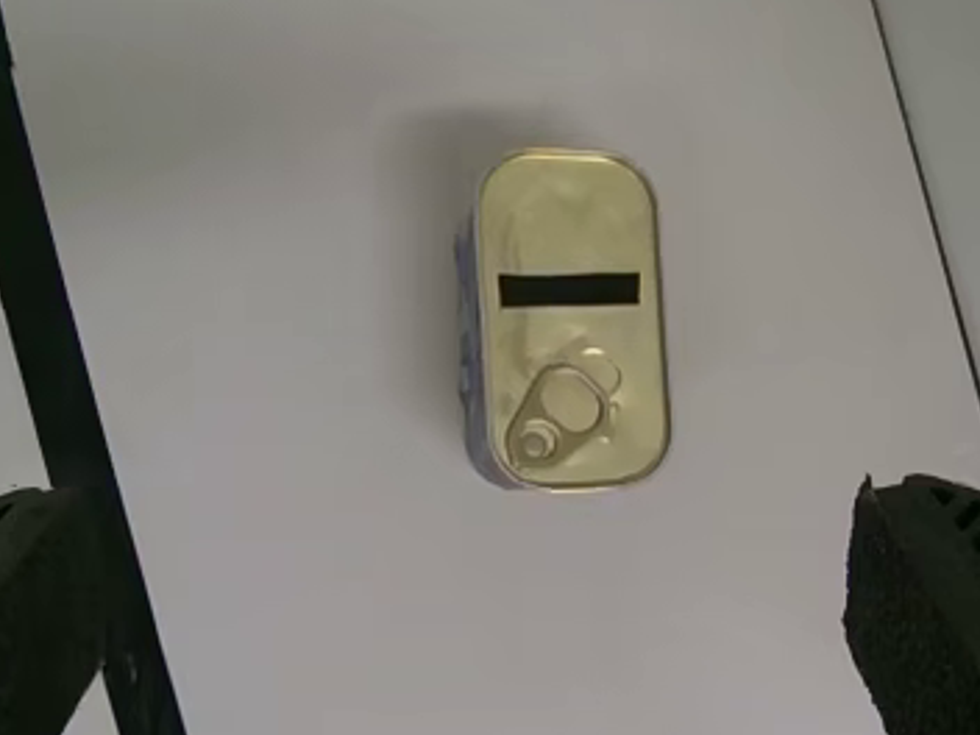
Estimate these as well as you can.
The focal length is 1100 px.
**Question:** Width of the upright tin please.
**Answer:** About 5.9 cm.

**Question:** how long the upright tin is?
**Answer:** I make the upright tin about 9.9 cm.

